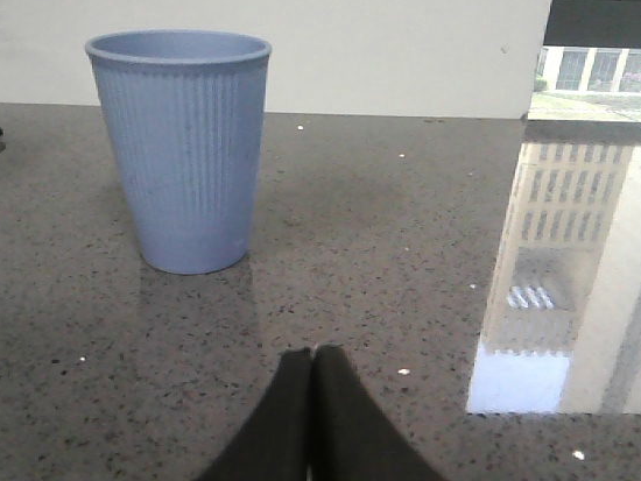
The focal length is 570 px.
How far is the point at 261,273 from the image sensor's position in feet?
0.96

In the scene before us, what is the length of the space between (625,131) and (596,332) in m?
0.36

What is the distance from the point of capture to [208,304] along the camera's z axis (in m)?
0.27

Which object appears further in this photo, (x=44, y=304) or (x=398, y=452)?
(x=44, y=304)

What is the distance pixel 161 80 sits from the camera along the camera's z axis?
231mm

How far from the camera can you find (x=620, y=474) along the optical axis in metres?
0.19

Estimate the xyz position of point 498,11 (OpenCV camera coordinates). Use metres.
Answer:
(0.164, -0.211, 0.529)

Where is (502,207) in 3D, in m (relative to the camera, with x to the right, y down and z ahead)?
(0.122, -0.022, 0.383)

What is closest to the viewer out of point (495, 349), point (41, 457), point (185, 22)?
point (41, 457)

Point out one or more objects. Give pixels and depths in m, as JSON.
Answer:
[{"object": "ribbed light-blue cup", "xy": [183, 148], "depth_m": 0.247}]

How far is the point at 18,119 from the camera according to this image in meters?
0.50

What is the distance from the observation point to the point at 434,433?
203mm

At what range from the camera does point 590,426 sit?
0.687 feet

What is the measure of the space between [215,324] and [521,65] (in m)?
0.44

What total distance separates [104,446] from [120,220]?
17.6 centimetres

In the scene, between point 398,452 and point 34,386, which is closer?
point 398,452

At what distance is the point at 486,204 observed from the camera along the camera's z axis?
1.266 feet

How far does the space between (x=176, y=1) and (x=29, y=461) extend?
439 mm
